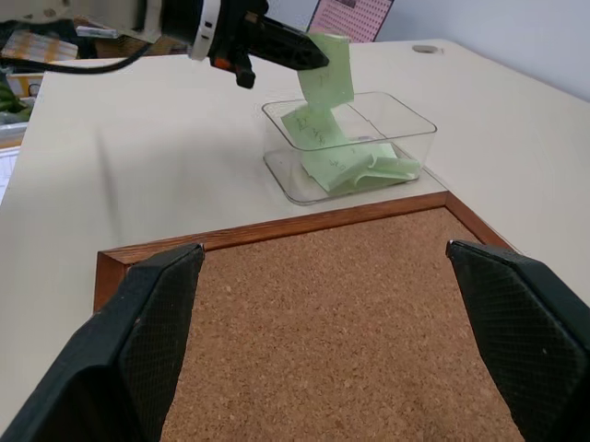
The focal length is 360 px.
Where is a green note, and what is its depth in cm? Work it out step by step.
Pixel: (326, 87)
Opposite edges: (298, 72), (349, 67)
Size in pixels = √((349 − 298)² + (72 − 67)²) = 51 px
Actual size ≈ 5.0 cm
Depth = focal length × actual size / size in pixels = 360 × 5.0 / 51 = 35.3 cm
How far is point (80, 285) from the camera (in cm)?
24.5
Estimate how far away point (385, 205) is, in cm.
31.1
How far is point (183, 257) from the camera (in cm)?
8.6
